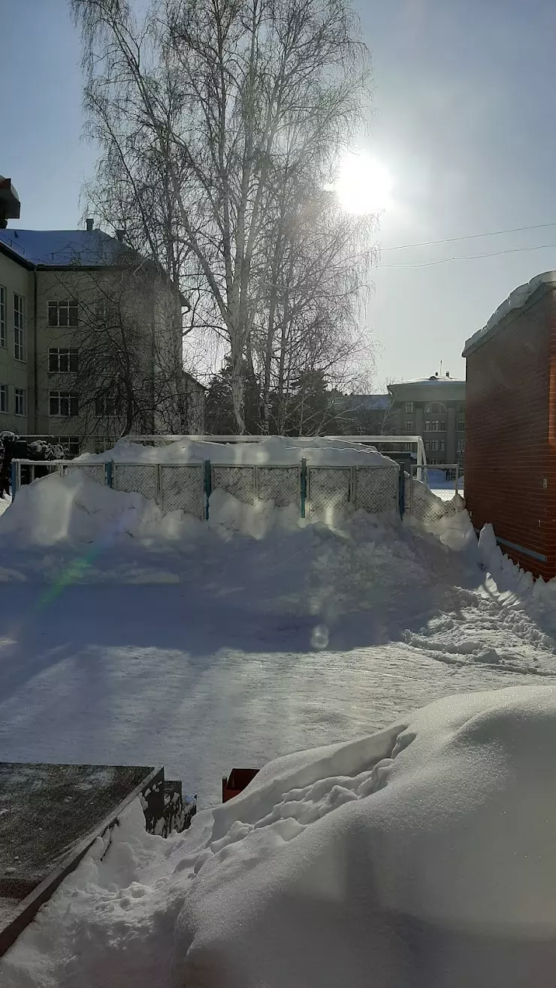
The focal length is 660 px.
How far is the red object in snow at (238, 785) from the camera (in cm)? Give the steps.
Endpoints: (222, 802), (259, 769)
Actual span: about 24.7 cm
Span in pixels = sqrt((259 - 222)^2 + (802 - 769)^2) = 50 px
Depth = focal length * actual span / span in pixels = 660 * 24.7 / 50 = 326.0 cm
